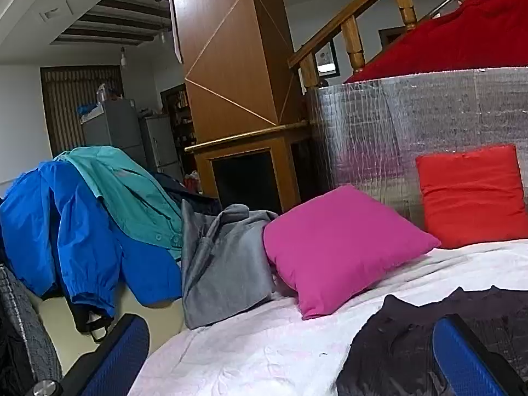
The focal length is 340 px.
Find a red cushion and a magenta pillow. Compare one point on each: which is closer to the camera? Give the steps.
Red cushion: pixel (472, 193), depth ≈ 104.7 cm
Magenta pillow: pixel (332, 245), depth ≈ 83.8 cm
Compare the depths: 83.8 < 104.7
Answer: magenta pillow
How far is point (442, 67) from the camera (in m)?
1.074
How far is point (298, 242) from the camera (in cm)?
87.6
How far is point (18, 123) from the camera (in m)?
2.998
